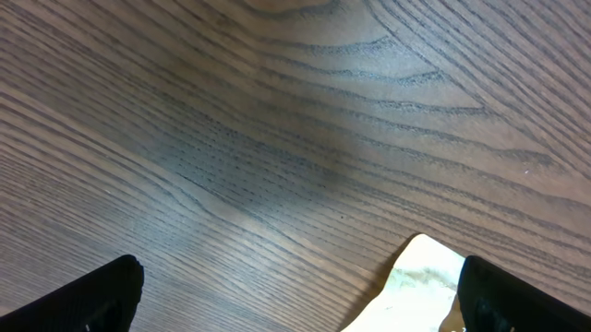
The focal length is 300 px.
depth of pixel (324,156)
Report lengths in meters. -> Roughly 0.170 meters from the viewpoint.
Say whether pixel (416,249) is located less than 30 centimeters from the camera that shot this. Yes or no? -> yes
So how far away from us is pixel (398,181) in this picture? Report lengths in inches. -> That's 6.9 inches.
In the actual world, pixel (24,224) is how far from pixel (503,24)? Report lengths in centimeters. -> My estimate is 29.7 centimeters.
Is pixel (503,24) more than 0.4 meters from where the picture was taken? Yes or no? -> no
